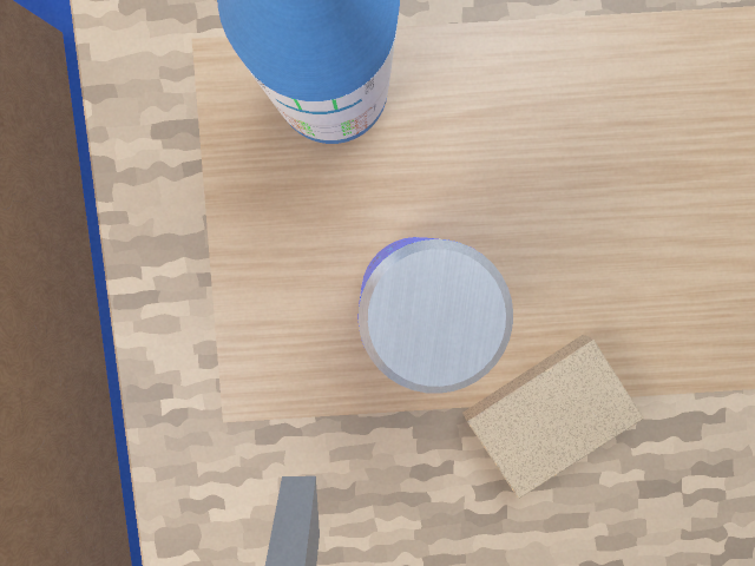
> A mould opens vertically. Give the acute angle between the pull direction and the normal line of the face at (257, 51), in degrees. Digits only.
64
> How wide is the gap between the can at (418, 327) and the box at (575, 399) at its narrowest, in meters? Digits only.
0.045
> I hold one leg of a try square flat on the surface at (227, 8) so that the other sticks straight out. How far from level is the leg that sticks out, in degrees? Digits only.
26
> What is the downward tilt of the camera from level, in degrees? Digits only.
85
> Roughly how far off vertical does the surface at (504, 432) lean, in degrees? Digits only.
90
